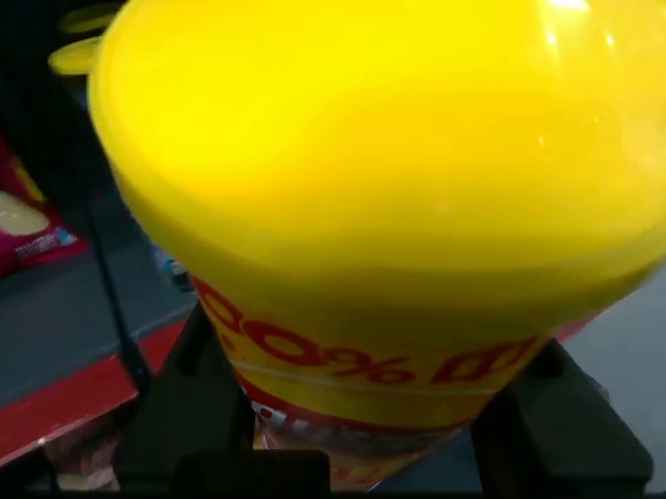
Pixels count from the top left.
checking depth order, point (150, 329) or point (78, 198) nearer the camera?
=> point (150, 329)
Quick one: depth of point (28, 304)?
=> 0.420 m
What's the distance to point (68, 140) from the camera position?
=> 0.554 m
Give me the range from the camera to point (92, 190).
=> 0.560 m
From where the camera stands, is point (113, 386) or point (32, 169) closer?
=> point (113, 386)
